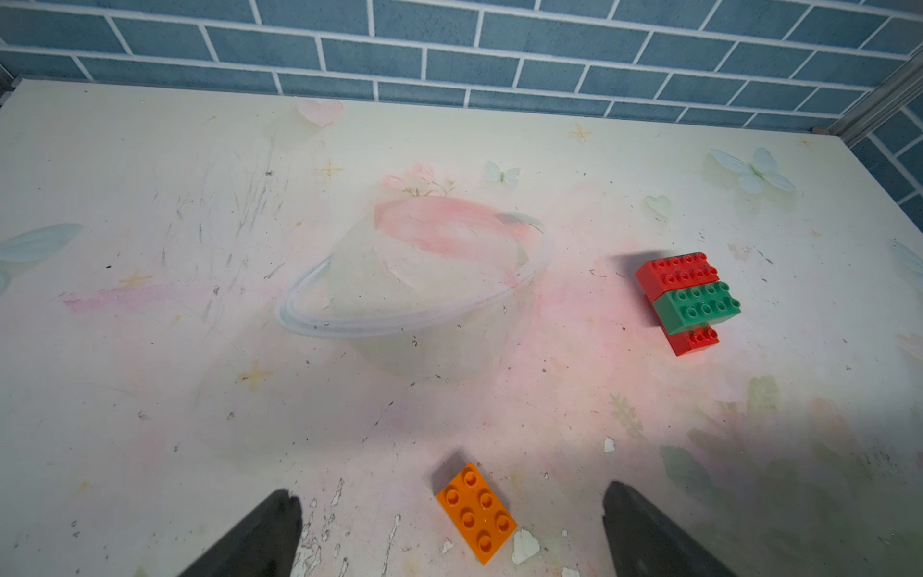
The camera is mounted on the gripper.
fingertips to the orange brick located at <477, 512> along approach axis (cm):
7
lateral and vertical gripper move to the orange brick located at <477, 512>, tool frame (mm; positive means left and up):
[-17, -118]
